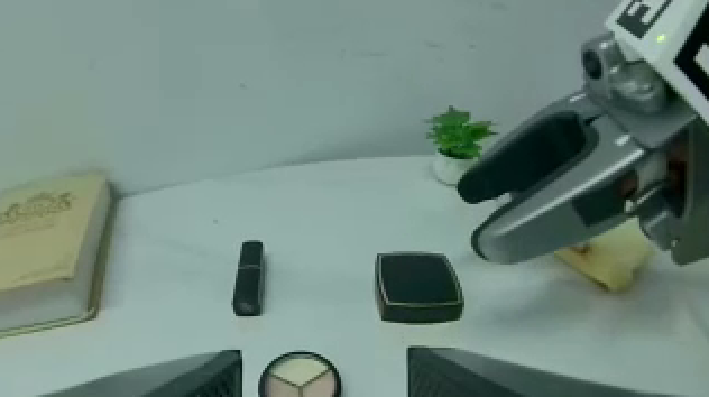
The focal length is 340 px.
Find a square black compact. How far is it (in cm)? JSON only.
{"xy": [418, 285], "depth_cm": 25.9}
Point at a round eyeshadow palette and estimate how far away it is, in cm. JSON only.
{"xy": [301, 393], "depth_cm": 18.1}
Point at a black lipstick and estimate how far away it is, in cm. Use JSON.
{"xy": [250, 277], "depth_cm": 26.5}
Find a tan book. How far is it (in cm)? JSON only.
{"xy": [25, 256], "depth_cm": 22.7}
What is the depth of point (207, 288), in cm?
27.9
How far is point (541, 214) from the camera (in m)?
0.142
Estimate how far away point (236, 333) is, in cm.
23.8
